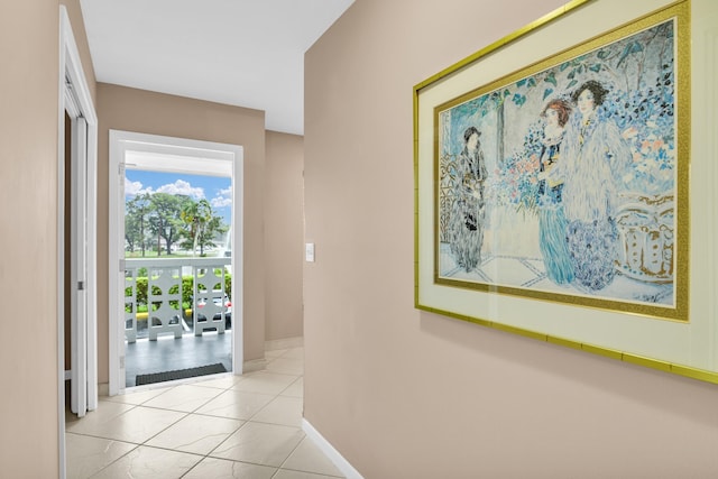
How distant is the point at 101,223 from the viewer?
3262 mm

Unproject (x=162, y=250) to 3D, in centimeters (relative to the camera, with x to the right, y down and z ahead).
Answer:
(-226, 13, 465)

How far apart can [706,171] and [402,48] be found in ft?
4.16

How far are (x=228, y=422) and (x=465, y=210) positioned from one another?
7.62 ft

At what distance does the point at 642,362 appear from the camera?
90 centimetres

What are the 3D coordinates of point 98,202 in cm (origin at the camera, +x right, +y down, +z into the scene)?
(-210, -30, 326)

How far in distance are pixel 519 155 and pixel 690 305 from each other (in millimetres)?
568

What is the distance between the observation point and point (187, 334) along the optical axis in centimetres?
509

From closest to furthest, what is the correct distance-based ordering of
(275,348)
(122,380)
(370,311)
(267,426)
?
(370,311), (267,426), (122,380), (275,348)

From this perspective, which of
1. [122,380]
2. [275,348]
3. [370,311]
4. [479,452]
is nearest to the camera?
[479,452]

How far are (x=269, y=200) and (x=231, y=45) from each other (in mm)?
2135

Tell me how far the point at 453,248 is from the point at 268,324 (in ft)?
11.7

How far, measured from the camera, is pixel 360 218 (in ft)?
6.77

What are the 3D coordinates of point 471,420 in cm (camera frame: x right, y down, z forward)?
(39, 62, 139)

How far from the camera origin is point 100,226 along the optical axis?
3258mm

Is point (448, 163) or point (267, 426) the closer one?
point (448, 163)

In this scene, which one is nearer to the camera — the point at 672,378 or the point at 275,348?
the point at 672,378

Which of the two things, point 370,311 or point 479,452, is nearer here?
point 479,452

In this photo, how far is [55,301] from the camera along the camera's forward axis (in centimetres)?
160

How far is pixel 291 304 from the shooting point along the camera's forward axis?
15.5 ft

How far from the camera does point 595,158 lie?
0.99 m

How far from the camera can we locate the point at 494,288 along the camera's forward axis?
128 centimetres

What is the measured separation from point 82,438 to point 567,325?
9.58 ft
